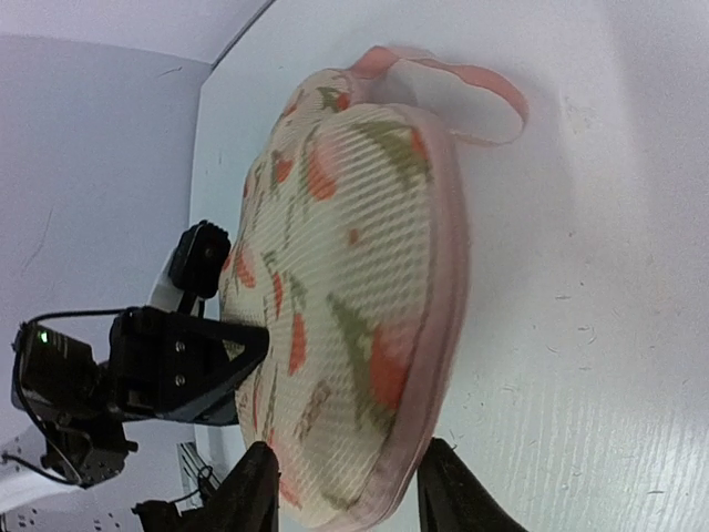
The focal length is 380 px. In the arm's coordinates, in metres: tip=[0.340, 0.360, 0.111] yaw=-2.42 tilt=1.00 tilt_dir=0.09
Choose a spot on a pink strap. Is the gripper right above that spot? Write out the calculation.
Pink strap: at (380, 58)
Where the gripper would land: (378, 447)
Gap right in the image ≈ -0.095 m
Gap up in the image ≈ 0.213 m
Image right, in the arm's axes = (cos(yaw), sin(yaw)) = (cos(-2.42), sin(-2.42)) = (-0.751, -0.661)
Image up, in the arm's axes = (-sin(yaw), cos(yaw)) = (0.661, -0.751)
Move = gap right × image right + gap up × image up = -0.095 × (-0.751, -0.661) + 0.213 × (0.661, -0.751) = (0.212, -0.097) m
Goal = tip + move = (0.340, 0.360) + (0.212, -0.097) = (0.552, 0.263) m
Distance to move = √(0.212² + (-0.097)²) = 0.233 m
Lined up (within 0.02 m)? 0.233 ≥ 0.02, so no
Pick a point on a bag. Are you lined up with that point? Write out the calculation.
Bag: at (348, 259)
Where the gripper would land: (378, 447)
Gap right in the image ≈ -0.022 m
Gap up in the image ≈ 0.055 m
Image right, in the arm's axes = (cos(yaw), sin(yaw)) = (cos(-2.42), sin(-2.42)) = (-0.751, -0.661)
Image up, in the arm's axes = (-sin(yaw), cos(yaw)) = (0.661, -0.751)
Move = gap right × image right + gap up × image up = -0.022 × (-0.751, -0.661) + 0.055 × (0.661, -0.751) = (0.053, -0.027) m
Goal = tip + move = (0.340, 0.360) + (0.053, -0.027) = (0.393, 0.333) m
Distance to move = √(0.053² + (-0.027)²) = 0.059 m
Lined up (within 0.02 m)? 0.059 ≥ 0.02, so no
